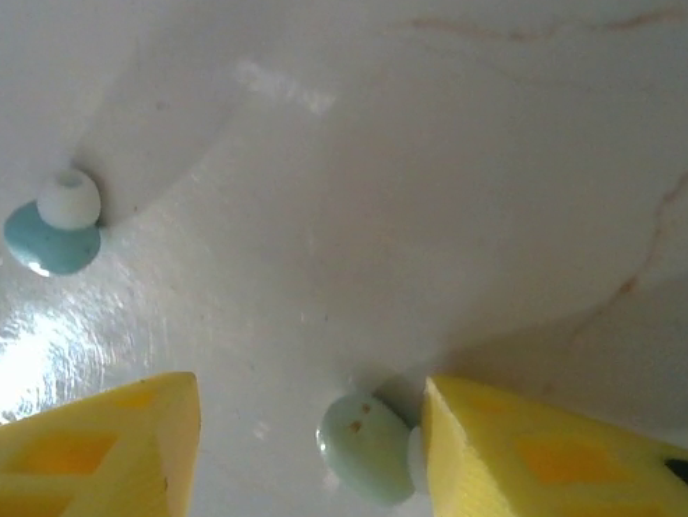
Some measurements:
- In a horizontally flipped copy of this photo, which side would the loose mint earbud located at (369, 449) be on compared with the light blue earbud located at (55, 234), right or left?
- Left.
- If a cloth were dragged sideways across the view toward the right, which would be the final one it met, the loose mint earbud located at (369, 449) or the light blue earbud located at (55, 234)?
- The loose mint earbud.
